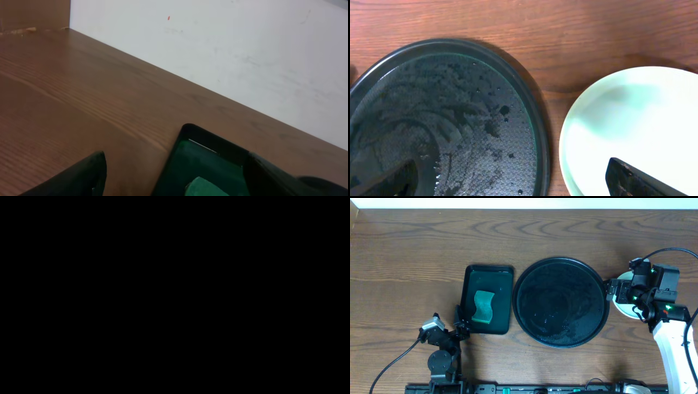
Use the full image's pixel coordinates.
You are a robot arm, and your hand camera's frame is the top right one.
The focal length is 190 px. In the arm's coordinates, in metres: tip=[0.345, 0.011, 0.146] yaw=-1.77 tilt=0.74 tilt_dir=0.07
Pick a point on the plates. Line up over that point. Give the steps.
Plates: at (633, 129)
Spot straight below the gripper: (536, 166)
Offset right in the image: about 0.112 m
Offset up in the image: about 0.041 m
Image right, in the arm's axes = (cos(yaw), sin(yaw)) = (cos(-1.77), sin(-1.77)) = (-0.198, -0.980)
Image up, in the arm's axes = (-sin(yaw), cos(yaw)) = (0.980, -0.198)
Move = offset right * image right + offset up * image up = 0.112 * (-0.198, -0.980) + 0.041 * (0.980, -0.198) = (0.018, -0.118) m
Target = tip + move = (0.345, 0.011) + (0.018, -0.118) = (0.363, -0.107) m
Distance to move = sqrt(0.018^2 + (-0.118)^2) = 0.119 m
Lined up before moving (within 0.02 m)? 0.119 >= 0.02, so no
